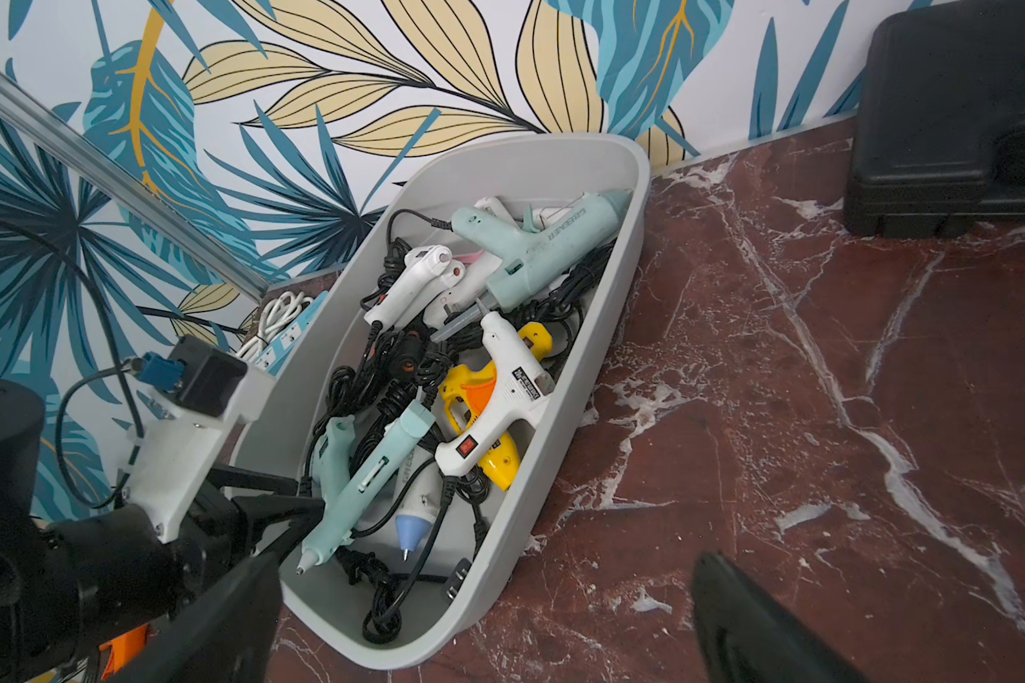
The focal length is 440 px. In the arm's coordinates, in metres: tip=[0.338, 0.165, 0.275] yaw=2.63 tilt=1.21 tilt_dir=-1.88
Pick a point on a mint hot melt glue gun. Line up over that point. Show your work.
Mint hot melt glue gun: at (355, 486)
Going straight down, the gripper lands at: (673, 672)
Gap right in the image: about -0.206 m
Gap up in the image: about 0.113 m
Image right, in the arm's axes = (cos(yaw), sin(yaw)) = (cos(2.63), sin(2.63)) = (-0.872, 0.490)
Image up, in the arm's axes = (-sin(yaw), cos(yaw)) = (-0.490, -0.872)
Move = gap right * image right + gap up * image up = -0.206 * (-0.872, 0.490) + 0.113 * (-0.490, -0.872) = (0.124, -0.199) m
Goal = tip + move = (0.338, 0.165) + (0.124, -0.199) = (0.462, -0.034) m
Distance to move = sqrt(0.124^2 + (-0.199)^2) = 0.234 m
Lined up to begin with (within 0.02 m)? 0.234 >= 0.02, so no
